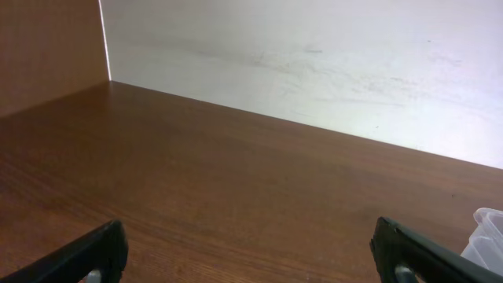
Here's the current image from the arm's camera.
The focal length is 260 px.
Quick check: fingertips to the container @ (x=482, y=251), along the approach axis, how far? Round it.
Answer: 10 cm ahead.
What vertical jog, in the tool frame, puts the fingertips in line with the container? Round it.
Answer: 13 cm down in the tool frame.
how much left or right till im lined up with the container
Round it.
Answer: That's 22 cm right.
